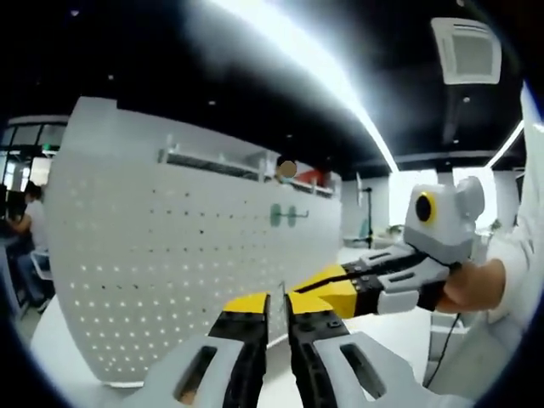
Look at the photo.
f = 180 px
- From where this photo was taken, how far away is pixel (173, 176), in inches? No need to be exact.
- From the lens, pixel (173, 176) is about 9 inches away.
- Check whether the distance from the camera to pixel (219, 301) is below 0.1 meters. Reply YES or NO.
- NO
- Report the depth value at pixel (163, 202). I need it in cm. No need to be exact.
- The estimated depth of pixel (163, 202) from the camera is 21 centimeters.
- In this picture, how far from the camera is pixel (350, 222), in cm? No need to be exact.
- Pixel (350, 222) appears at a camera distance of 461 centimeters.
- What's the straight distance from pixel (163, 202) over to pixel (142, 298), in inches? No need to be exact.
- The real-world distance between pixel (163, 202) and pixel (142, 298) is approximately 5 inches.
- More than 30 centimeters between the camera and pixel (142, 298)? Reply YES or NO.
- NO
